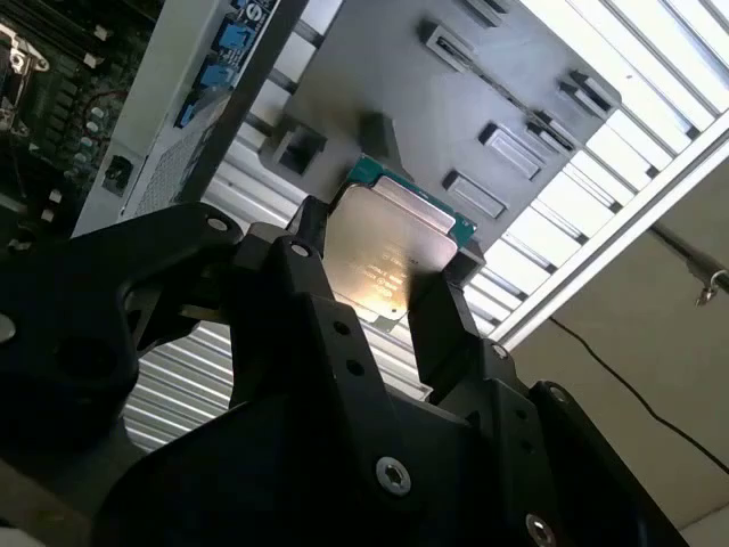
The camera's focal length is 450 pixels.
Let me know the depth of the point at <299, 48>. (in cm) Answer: 33.6
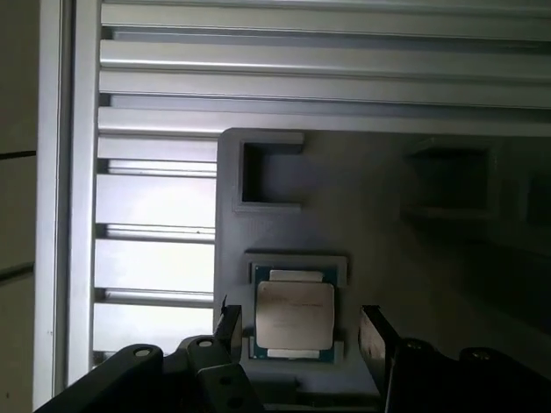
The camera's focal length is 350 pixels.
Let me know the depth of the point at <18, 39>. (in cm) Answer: 102.9
